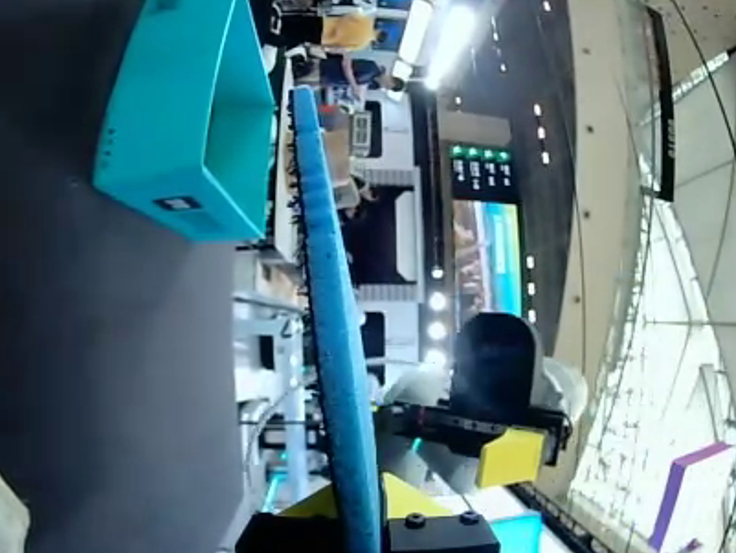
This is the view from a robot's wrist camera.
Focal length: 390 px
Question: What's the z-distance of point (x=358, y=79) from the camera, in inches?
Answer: Close to 141.1 in.

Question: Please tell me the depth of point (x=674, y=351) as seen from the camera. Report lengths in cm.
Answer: Depth: 402.9 cm.

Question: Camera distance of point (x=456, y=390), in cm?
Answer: The depth is 27.3 cm.

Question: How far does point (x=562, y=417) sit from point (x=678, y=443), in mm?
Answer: That's roughly 5376 mm.

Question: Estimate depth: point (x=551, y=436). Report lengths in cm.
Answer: Its depth is about 21.5 cm.

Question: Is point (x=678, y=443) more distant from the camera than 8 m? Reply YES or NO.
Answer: NO

